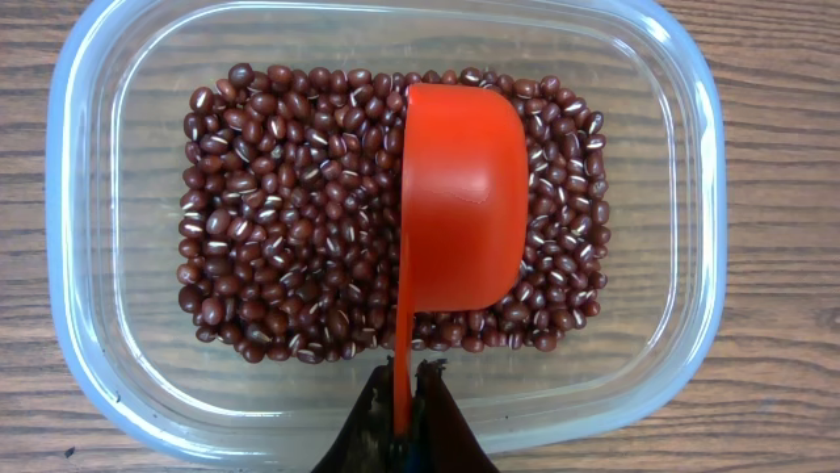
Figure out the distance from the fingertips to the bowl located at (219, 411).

4.0 inches

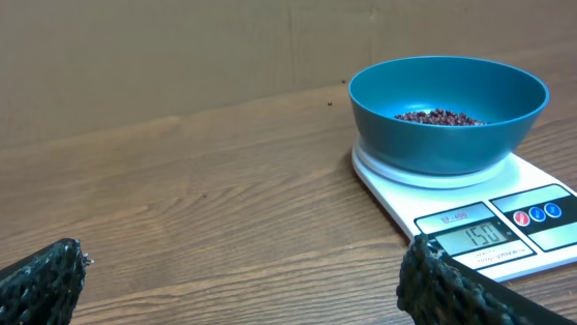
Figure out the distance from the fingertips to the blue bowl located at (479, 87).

15.0 inches

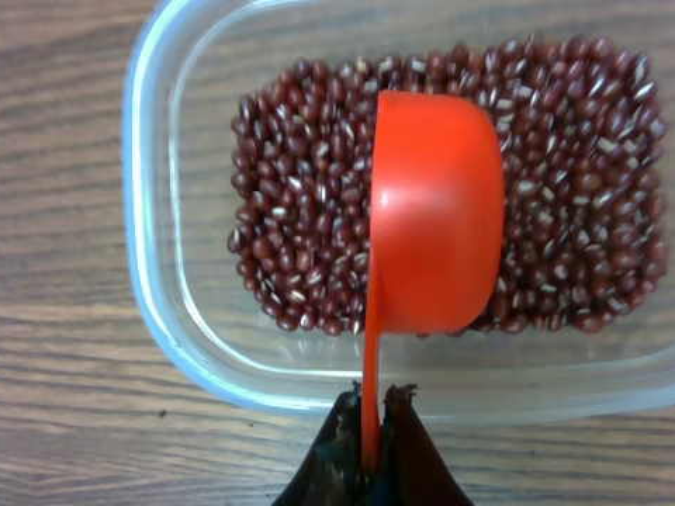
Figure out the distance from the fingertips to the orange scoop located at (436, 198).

1.8 inches

